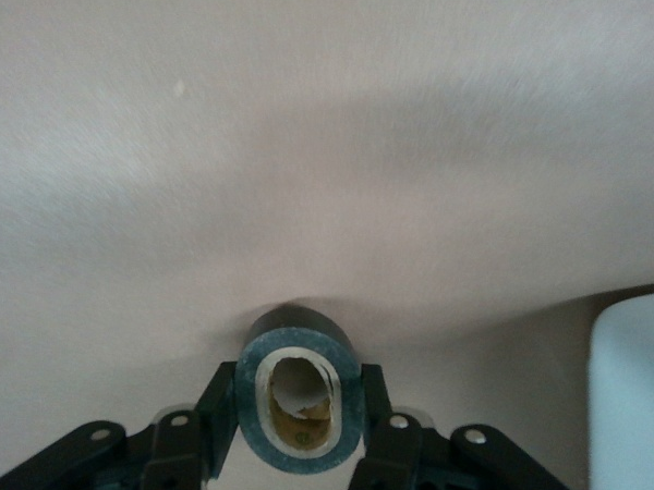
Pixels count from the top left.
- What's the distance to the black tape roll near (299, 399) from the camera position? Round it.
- About 7 in.
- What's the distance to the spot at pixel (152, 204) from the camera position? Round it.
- About 6 in.
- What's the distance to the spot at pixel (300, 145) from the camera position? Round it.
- About 6 in.
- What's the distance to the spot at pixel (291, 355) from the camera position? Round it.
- About 6 in.
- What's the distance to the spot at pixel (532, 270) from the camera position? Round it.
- About 6 in.
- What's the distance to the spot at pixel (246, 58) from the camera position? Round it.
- About 6 in.
